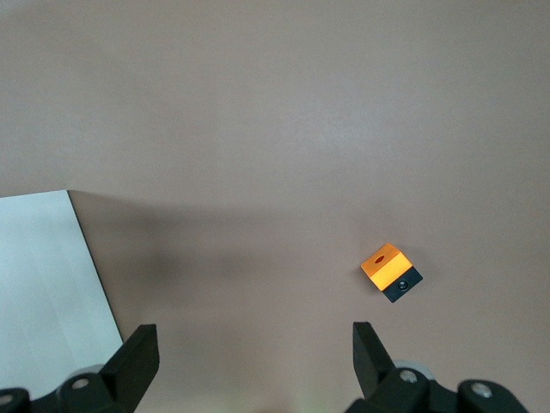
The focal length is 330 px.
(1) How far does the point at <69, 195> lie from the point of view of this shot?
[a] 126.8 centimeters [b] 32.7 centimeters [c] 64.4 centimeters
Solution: [c]
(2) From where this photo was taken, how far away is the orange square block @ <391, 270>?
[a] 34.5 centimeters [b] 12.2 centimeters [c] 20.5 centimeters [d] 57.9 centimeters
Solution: [d]
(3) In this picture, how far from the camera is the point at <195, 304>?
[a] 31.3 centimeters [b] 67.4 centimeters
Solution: [b]
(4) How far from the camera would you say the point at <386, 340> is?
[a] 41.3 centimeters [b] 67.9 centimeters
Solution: [b]
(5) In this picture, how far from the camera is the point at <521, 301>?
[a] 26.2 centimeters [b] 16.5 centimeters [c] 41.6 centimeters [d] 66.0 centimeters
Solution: [d]
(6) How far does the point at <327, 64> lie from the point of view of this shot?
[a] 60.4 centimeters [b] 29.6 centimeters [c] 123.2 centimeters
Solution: [a]
